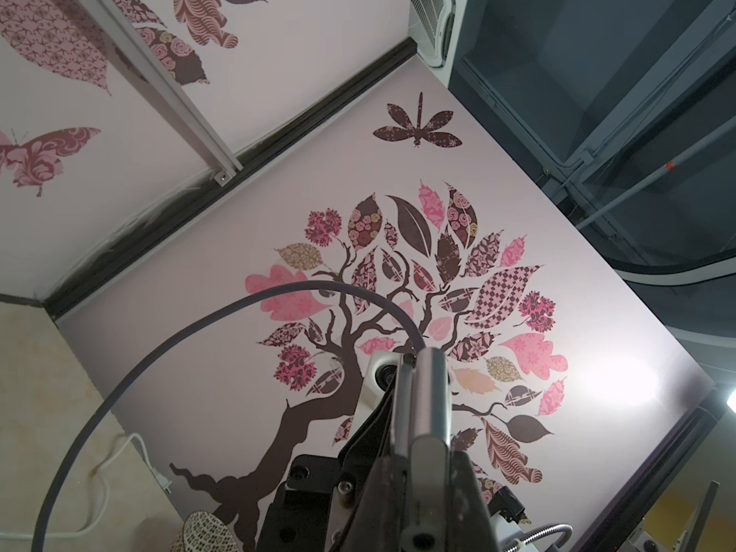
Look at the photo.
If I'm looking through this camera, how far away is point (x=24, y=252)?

72.1 centimeters.

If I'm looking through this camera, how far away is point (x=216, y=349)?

81.2 centimeters.

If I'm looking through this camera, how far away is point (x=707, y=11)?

167.8 centimeters.

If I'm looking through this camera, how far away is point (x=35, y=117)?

56.6 centimeters.

